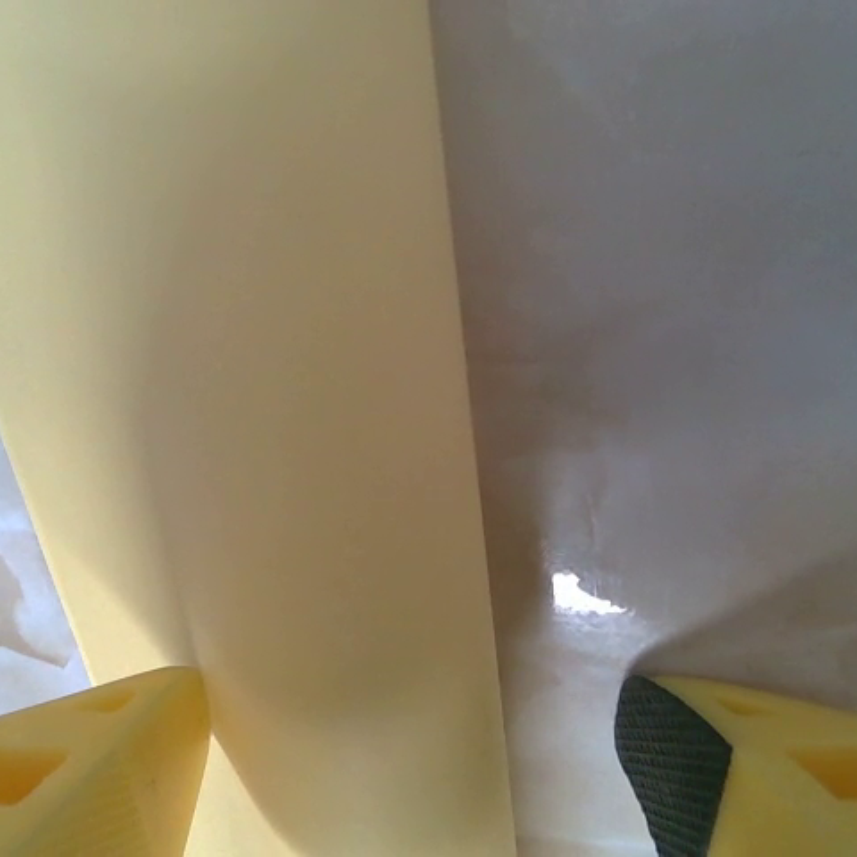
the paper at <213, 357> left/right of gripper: left
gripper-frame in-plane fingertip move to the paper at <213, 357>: 2.8 centimetres to the left; 4.2 centimetres up
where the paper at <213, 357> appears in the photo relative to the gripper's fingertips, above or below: above
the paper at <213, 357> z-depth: 9.1 centimetres
